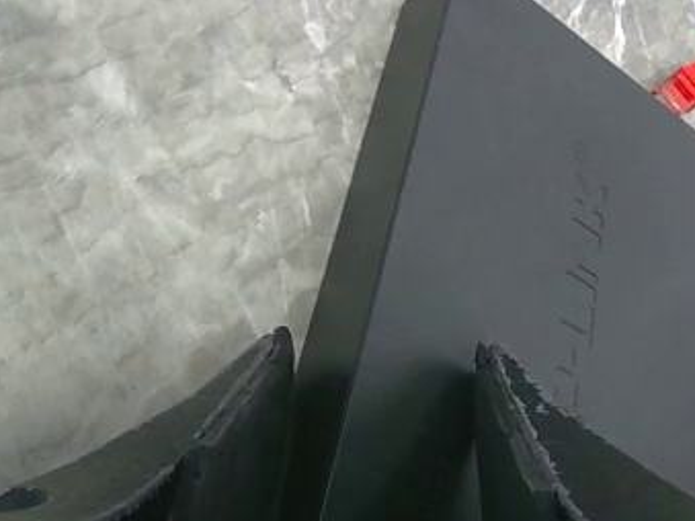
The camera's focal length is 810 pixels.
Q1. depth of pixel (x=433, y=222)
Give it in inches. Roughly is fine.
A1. 6 inches

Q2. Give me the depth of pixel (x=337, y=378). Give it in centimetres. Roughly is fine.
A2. 14 centimetres

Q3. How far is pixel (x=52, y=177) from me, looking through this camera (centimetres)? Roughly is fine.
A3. 15 centimetres

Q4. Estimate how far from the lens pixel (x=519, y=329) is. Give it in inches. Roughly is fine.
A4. 6 inches

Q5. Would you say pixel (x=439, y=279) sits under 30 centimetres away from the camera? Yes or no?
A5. Yes

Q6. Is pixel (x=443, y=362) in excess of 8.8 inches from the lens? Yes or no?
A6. No

